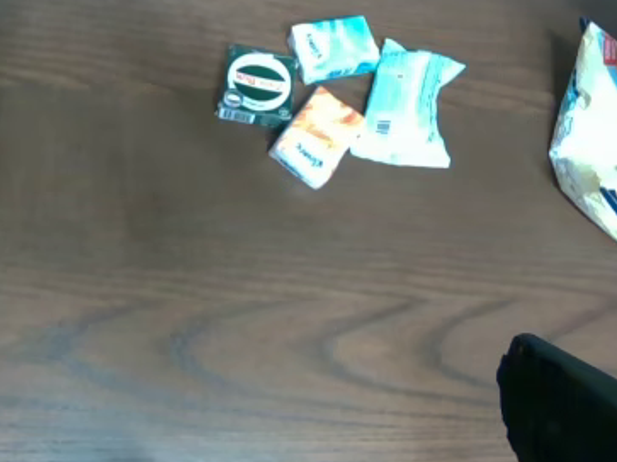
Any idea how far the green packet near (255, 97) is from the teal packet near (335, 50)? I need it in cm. 8.8
